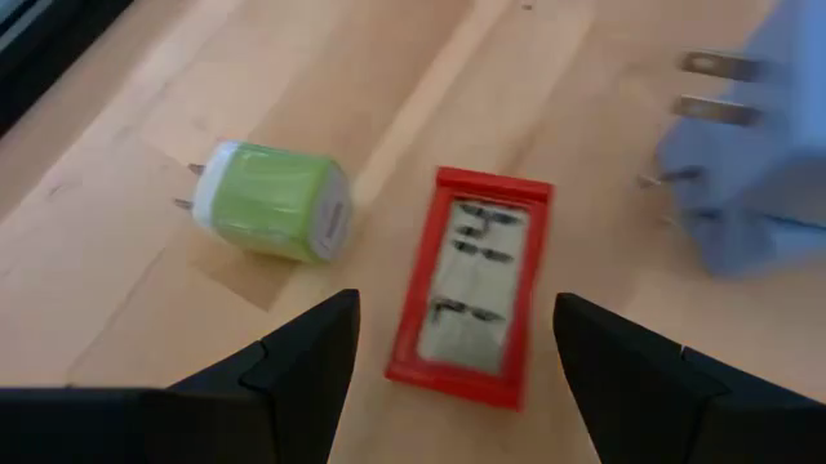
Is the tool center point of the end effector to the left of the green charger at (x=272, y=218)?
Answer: Nope
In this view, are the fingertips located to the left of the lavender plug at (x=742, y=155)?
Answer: Yep
